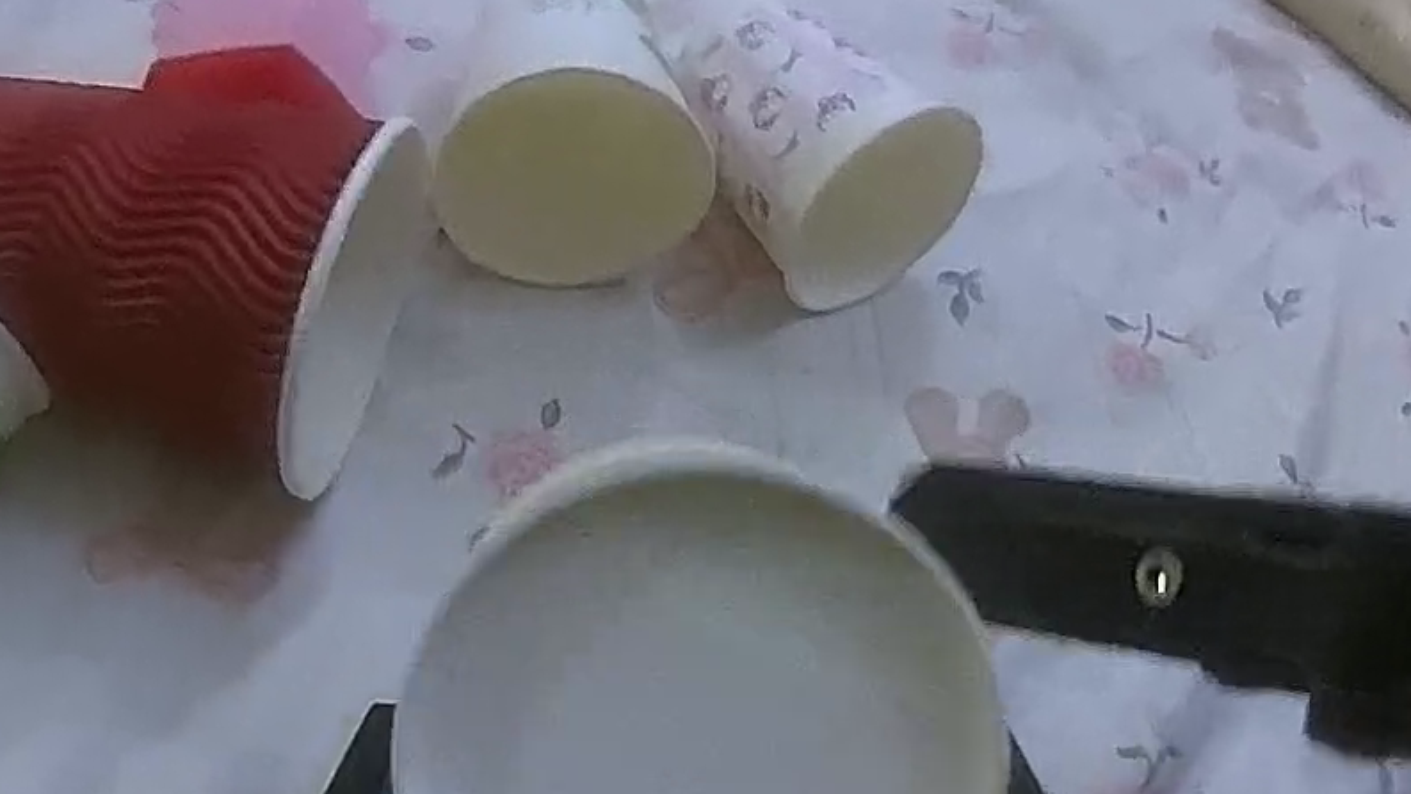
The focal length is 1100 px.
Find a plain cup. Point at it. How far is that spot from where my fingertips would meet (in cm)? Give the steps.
Where the fingertips would meet: pixel (683, 747), depth: about 13.1 cm
Plain cup: pixel (570, 152), depth: about 26.1 cm
Ahead = object depth - fingertip depth = 26.1 - 13.1 = 13.0 cm
Right of the fingertips: about -2.8 cm
Down from the fingertips: about -11.0 cm
Straight-line distance = sqrt(ahead^2 + right^2 + down^2) = sqrt(13.0^2 + (-2.8)^2 + (-11.0)^2) = 17.3 cm
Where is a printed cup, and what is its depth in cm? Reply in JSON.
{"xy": [838, 152], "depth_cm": 26.0}
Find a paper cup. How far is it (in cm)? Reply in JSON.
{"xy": [696, 739], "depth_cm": 8.7}
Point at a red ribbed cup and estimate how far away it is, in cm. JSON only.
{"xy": [145, 241], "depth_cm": 19.3}
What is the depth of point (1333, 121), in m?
0.404
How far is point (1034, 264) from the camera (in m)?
0.339
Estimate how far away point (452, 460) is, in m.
0.264
